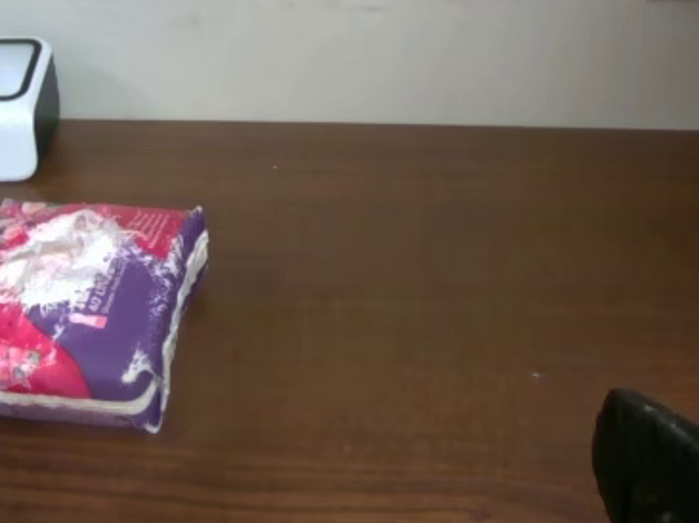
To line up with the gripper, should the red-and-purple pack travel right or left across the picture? right
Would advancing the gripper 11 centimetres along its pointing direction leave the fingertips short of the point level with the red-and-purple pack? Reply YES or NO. YES
